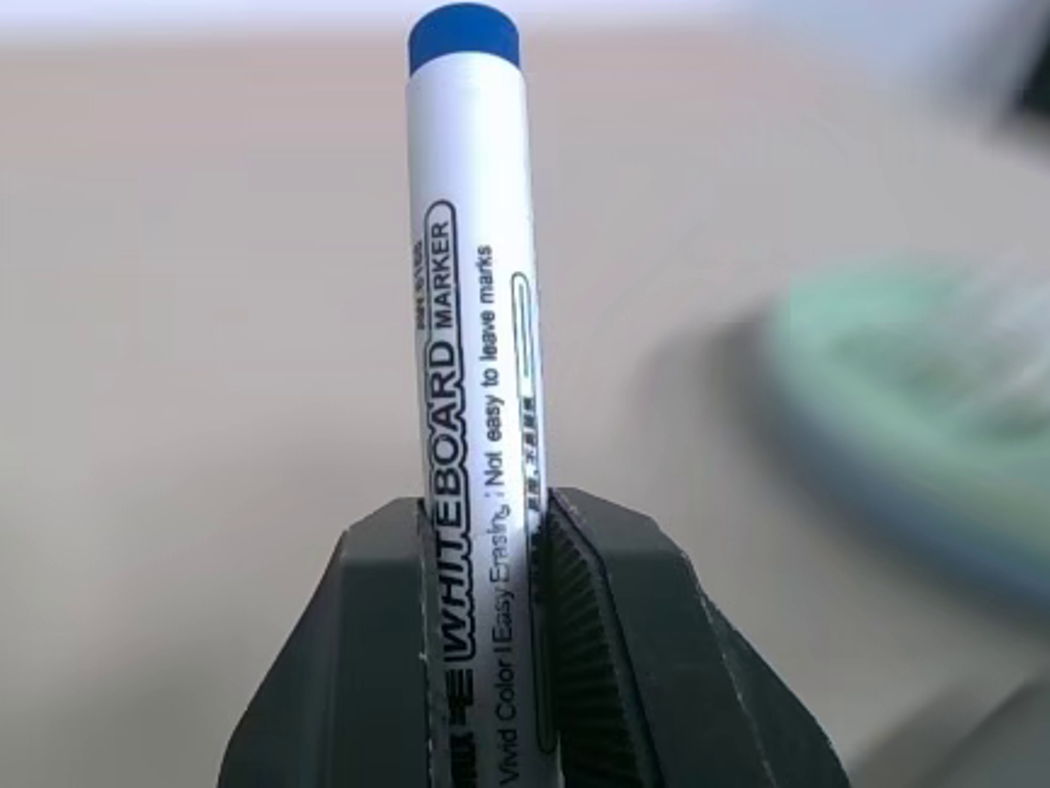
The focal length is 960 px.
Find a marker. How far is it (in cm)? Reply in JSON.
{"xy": [469, 178], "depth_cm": 9.8}
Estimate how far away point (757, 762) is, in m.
0.061
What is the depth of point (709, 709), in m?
0.064
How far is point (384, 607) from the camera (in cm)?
7.3
